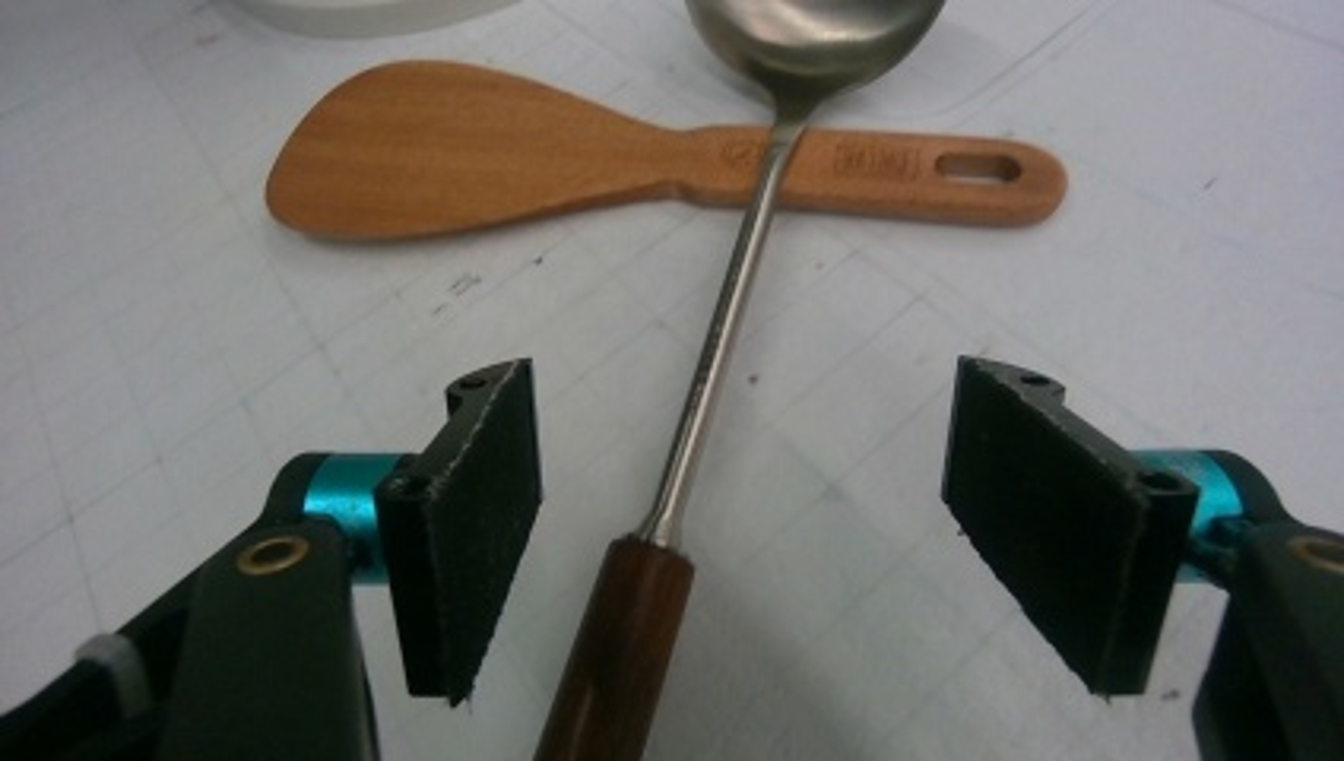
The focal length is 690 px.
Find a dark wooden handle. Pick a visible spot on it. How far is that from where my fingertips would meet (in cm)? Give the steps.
Where the fingertips would meet: at (726, 419), depth ≈ 11.2 cm
Dark wooden handle: at (603, 705), depth ≈ 11.2 cm
Forward = object depth - fingertip depth = 11.2 - 11.2 = 0.0 cm
Right of the fingertips ≈ -2.0 cm
Down from the fingertips ≈ 4.6 cm
Distance = sqrt(forward^2 + right^2 + down^2) = sqrt(0.0^2 + (-2.0)^2 + 4.6^2) = 5.0 cm
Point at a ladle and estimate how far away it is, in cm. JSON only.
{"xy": [813, 49], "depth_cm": 18.1}
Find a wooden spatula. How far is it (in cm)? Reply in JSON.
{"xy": [442, 150], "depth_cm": 20.4}
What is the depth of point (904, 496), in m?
0.14
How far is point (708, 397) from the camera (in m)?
0.14
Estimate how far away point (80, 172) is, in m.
0.24
